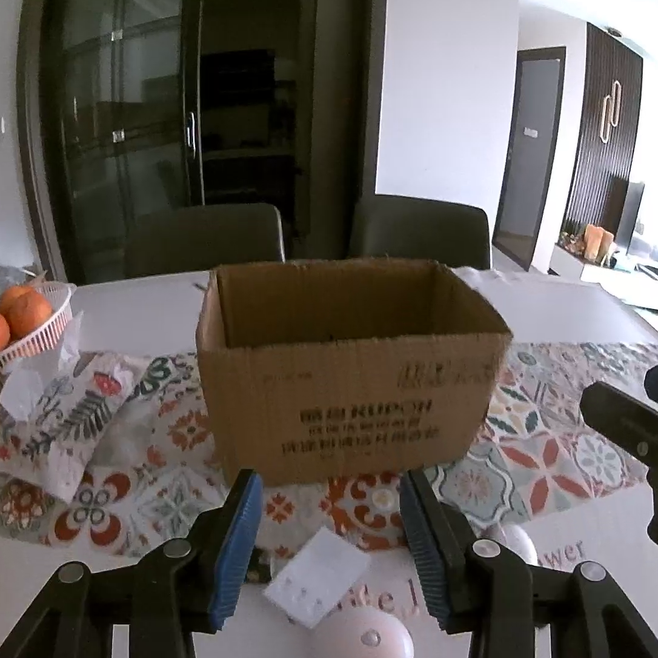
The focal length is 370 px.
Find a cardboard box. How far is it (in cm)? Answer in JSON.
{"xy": [346, 368], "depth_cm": 24.6}
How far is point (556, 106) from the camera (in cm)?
192.8
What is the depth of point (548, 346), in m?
0.539
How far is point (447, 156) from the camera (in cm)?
131.2
